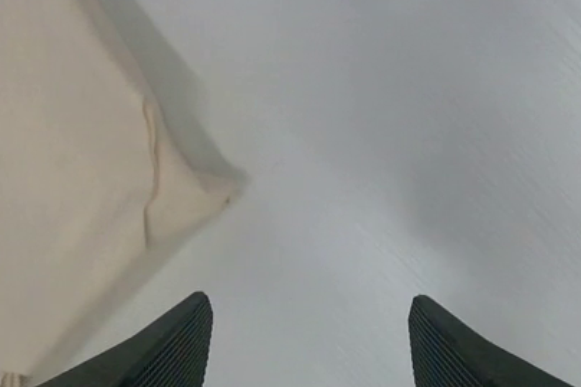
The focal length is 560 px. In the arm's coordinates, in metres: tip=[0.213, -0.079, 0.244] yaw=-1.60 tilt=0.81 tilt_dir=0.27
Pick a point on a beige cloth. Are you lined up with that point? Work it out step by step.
Beige cloth: at (30, 171)
Spot straight below the gripper: (417, 224)
Gap right in the image ≈ -0.251 m
Gap up in the image ≈ 0.033 m
Image right, in the arm's axes = (cos(yaw), sin(yaw)) = (cos(-1.60), sin(-1.60)) = (-0.029, -1.000)
Image up, in the arm's axes = (-sin(yaw), cos(yaw)) = (1.000, -0.029)
Move = gap right × image right + gap up × image up = -0.251 × (-0.029, -1.000) + 0.033 × (1.000, -0.029) = (0.040, 0.250) m
New position = tip + move = (0.213, -0.079) + (0.040, 0.250) = (0.253, 0.171) m
Distance to move = √(0.040² + 0.250²) = 0.253 m
Lined up (within 0.02 m)? 0.253 ≥ 0.02, so no
